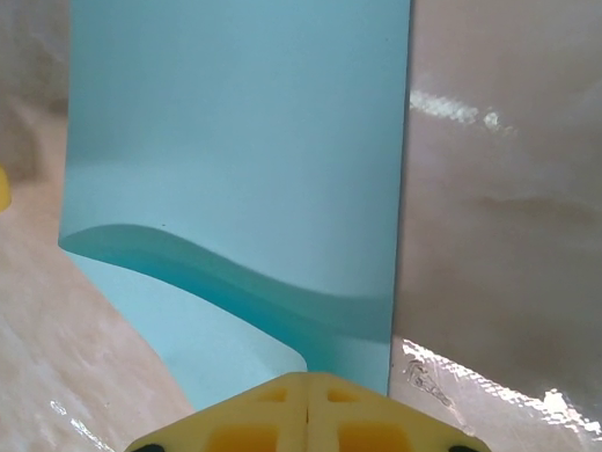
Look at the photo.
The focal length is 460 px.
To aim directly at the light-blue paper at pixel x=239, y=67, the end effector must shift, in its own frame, up.
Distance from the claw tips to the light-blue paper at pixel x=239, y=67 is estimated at 0.078m.
